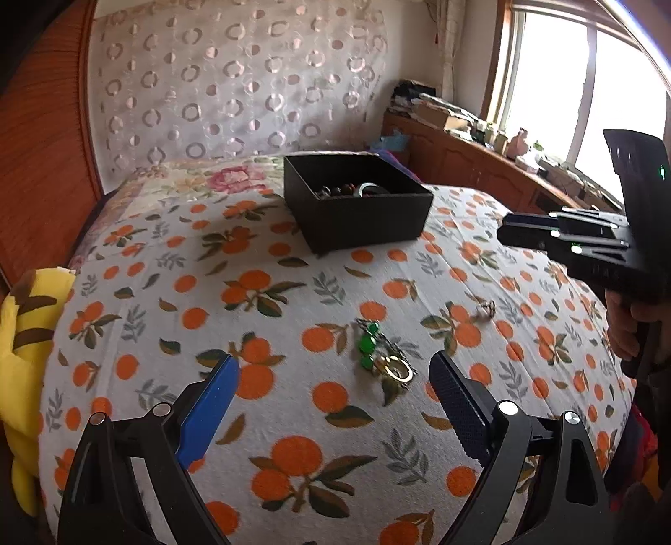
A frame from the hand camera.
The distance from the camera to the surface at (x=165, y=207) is 28.3 cm.
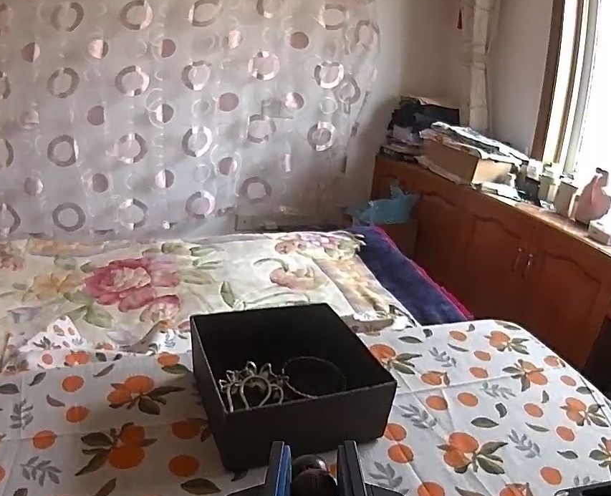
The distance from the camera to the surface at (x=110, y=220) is 199.5 cm.
